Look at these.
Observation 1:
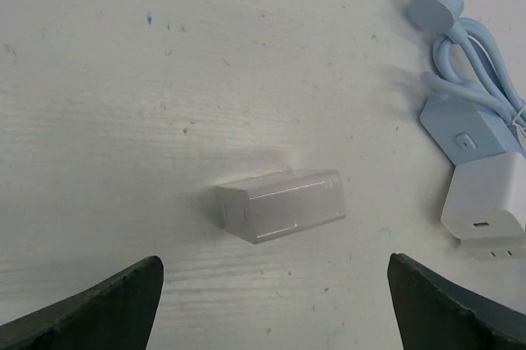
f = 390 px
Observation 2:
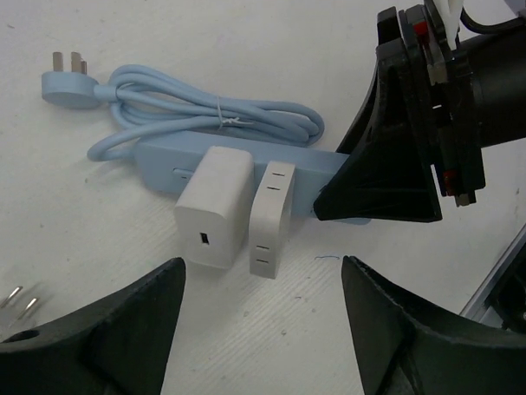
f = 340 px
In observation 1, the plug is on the right.
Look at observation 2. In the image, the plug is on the left.
